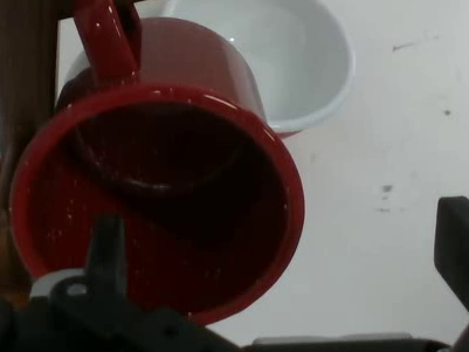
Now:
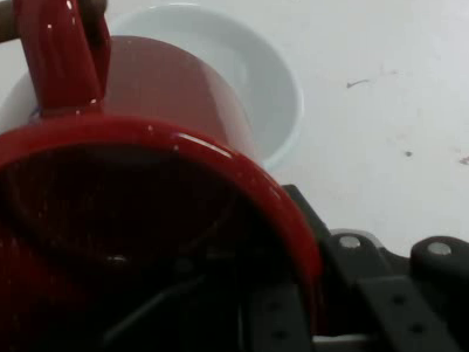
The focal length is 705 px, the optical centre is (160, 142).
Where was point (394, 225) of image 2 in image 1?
[431, 176]
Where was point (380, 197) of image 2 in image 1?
[419, 150]
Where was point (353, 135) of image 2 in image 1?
[397, 94]
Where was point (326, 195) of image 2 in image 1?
[370, 147]
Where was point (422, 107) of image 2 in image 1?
[463, 70]
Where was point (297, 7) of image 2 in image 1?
out of view
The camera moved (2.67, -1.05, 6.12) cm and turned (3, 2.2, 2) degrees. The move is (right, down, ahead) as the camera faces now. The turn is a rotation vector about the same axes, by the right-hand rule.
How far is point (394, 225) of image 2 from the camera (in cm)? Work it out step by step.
Same point in image 1: (431, 176)
Lens distortion: small
Corrected for the turn = (431, 176) rotated by (-3, -2.2, -2) degrees = (403, 203)
Parallax in y = 203 − 225 = -22 px
Pixels from centre = 203 − 142 = 61 px
Depth = (focal length × move down − pixels from centre × move ahead) ÷ parallax = (705 × (-1.05) − 61 × 6.12) ÷ (-22) = (-740.25 − 373.32) ÷ (-22) = -1113.57 ÷ (-22) = 50.6 cm
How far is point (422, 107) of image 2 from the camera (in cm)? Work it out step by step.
Same point in image 1: (463, 70)
Lens distortion: small
Corrected for the turn = (463, 70) rotated by (-3, -2.2, -2) degrees = (428, 98)
Parallax in y = 98 − 107 = -9 px, too small to triangulate
Estimated depth ≈ 58.3 cm
